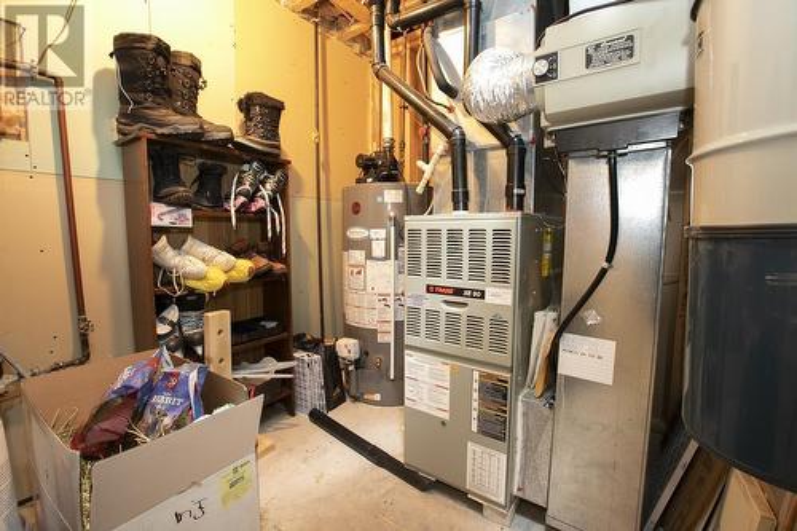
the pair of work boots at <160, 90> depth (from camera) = 4.8 feet.
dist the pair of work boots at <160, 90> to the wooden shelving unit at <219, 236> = 2.0 feet.
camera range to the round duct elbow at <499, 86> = 4.0 feet.
